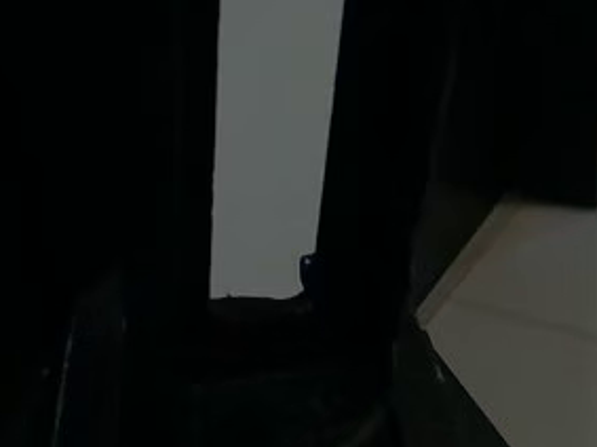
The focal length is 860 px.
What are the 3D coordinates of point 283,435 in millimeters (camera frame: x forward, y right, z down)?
(70, -2, 16)

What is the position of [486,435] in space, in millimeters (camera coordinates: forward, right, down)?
(77, 15, 17)

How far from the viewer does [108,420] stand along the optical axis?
0.070m

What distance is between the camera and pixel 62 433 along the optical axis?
6.8 cm

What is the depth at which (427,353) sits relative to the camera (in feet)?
0.268

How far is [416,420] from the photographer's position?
0.075 meters

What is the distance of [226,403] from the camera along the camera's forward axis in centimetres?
7.1

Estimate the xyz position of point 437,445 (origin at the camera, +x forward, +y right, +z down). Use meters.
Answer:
(0.074, 0.011, 0.018)

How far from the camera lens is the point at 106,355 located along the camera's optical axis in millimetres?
75

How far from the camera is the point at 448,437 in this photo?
75 millimetres

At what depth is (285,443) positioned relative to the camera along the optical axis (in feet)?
0.228

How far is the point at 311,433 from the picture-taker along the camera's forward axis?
0.071 m
